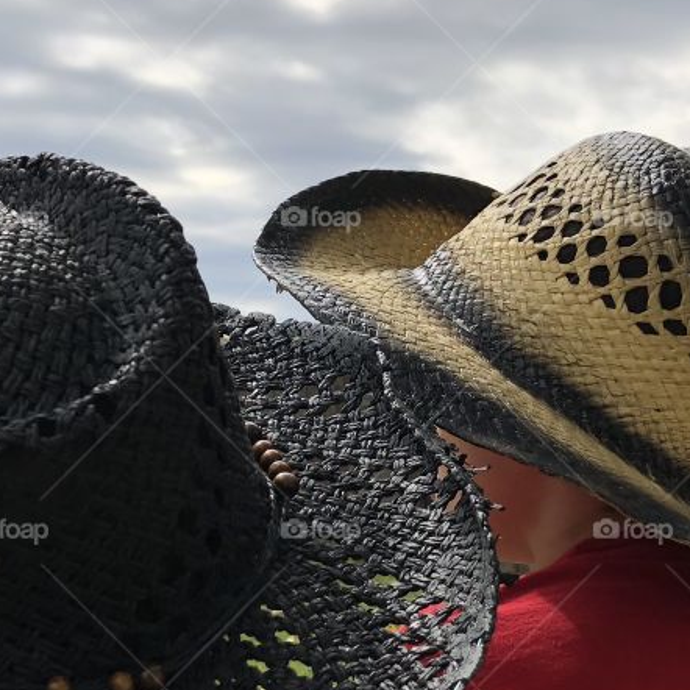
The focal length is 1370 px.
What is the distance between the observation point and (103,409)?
1.04m

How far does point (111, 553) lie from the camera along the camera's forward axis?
107 cm

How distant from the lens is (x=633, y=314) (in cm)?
179

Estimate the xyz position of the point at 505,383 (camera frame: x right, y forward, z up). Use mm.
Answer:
(206, 1779, -50)

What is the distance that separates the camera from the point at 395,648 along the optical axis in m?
1.23

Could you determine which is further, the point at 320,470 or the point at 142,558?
the point at 320,470

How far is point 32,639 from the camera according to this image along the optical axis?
1.06 metres

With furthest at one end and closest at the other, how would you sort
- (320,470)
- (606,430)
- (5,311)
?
(606,430) > (320,470) > (5,311)

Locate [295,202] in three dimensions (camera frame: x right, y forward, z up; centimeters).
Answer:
(-9, 239, 24)

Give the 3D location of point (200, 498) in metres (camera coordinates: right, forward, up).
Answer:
(-0.12, 1.14, -0.13)

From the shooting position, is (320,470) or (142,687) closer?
(142,687)

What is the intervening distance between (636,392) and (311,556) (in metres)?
0.63

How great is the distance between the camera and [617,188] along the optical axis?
184cm

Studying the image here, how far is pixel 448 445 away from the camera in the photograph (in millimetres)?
1479

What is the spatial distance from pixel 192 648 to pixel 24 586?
0.54 feet

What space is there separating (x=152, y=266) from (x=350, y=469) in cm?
43

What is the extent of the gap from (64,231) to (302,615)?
0.41 metres

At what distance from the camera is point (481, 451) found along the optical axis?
1863 mm

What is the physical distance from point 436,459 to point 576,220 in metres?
0.52

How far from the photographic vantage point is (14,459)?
3.30ft

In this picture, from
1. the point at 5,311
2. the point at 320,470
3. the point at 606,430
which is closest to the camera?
the point at 5,311

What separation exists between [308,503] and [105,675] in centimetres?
40
